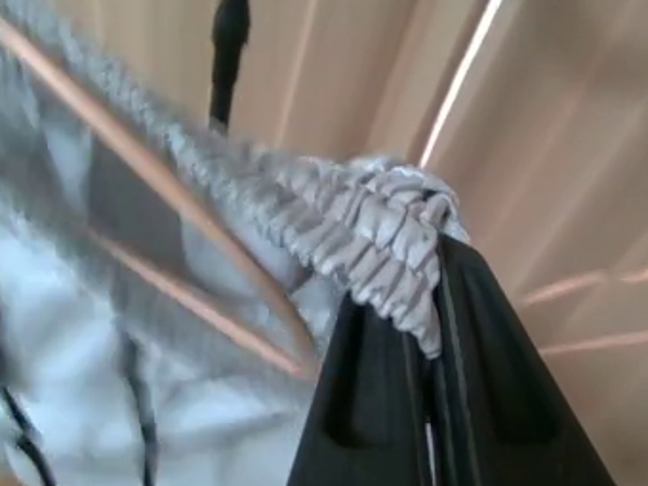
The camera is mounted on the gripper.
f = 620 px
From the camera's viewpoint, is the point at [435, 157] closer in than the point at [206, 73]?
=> Yes.
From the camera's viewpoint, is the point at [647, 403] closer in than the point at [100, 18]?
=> Yes.
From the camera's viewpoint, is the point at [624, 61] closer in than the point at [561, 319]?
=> Yes.
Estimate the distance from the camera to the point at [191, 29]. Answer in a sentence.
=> The camera sees the point at [191, 29] at a depth of 0.841 m.
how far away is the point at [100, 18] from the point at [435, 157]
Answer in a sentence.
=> The vector from the point at [435, 157] to the point at [100, 18] has a length of 0.572 m.
